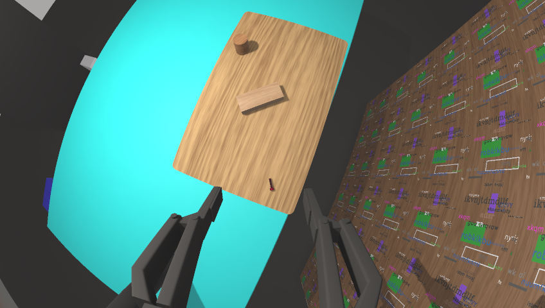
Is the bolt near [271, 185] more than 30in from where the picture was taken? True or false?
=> false
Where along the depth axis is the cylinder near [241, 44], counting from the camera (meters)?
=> Depth: 0.456m.
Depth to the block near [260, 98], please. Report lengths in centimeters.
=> About 47.0cm from the camera.
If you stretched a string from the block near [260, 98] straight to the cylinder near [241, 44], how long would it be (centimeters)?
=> They're about 14.0cm apart.
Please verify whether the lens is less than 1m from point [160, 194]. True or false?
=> true
